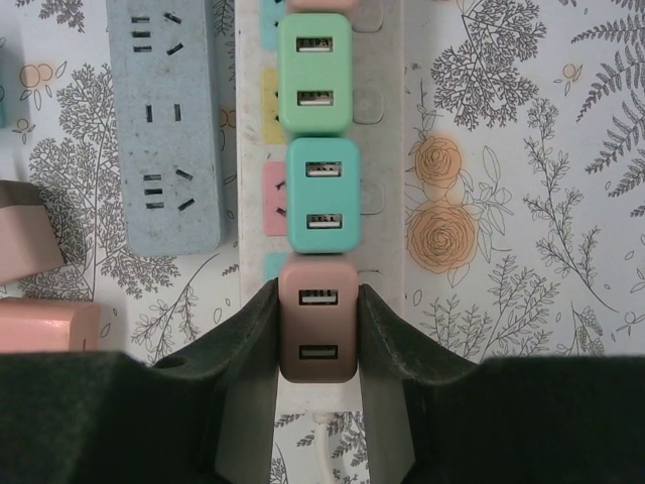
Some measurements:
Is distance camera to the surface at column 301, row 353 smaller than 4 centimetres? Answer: no
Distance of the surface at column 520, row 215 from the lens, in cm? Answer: about 22.2 centimetres
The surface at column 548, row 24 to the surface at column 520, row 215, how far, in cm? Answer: about 10.6 centimetres
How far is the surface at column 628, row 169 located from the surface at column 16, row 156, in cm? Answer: about 33.3 centimetres
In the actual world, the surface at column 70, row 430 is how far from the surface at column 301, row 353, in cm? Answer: about 5.4 centimetres
